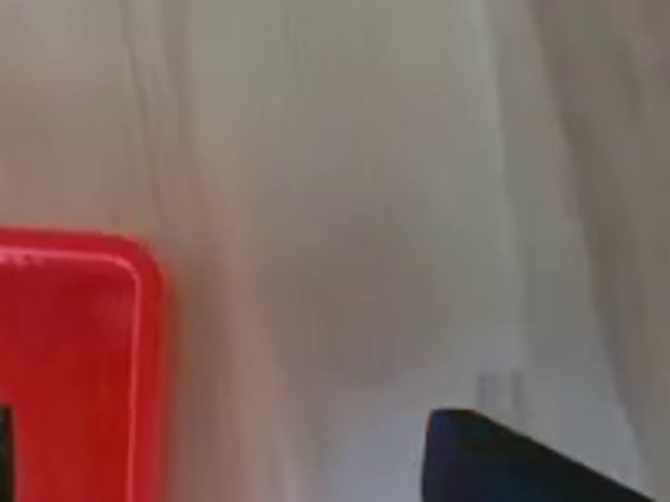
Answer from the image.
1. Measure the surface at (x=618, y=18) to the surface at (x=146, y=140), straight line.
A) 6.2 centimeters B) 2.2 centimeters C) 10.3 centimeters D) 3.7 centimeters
C
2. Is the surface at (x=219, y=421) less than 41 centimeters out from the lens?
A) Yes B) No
A
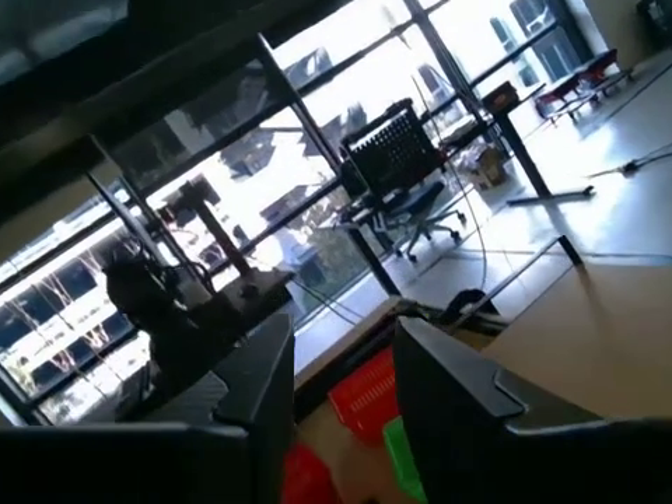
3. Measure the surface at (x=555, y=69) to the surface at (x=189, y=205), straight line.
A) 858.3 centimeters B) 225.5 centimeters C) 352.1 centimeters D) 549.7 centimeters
C
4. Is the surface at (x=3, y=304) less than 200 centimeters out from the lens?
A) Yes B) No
B
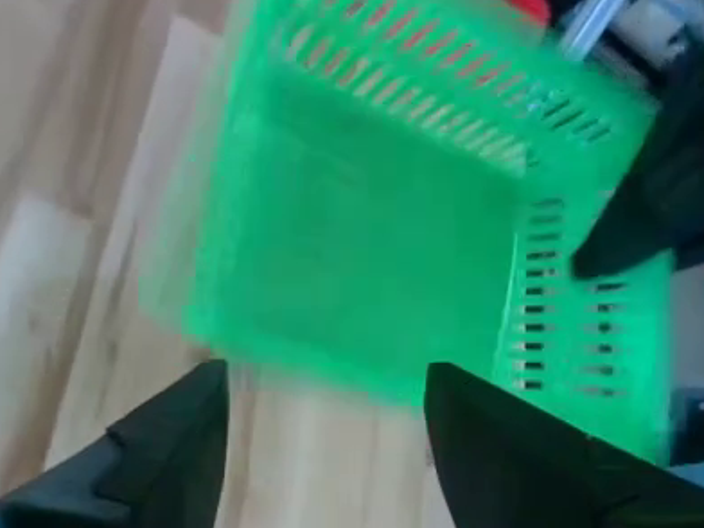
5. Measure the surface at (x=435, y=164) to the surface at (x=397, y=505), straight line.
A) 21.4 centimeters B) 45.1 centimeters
A
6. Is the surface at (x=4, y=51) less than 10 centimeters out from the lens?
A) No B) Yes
A
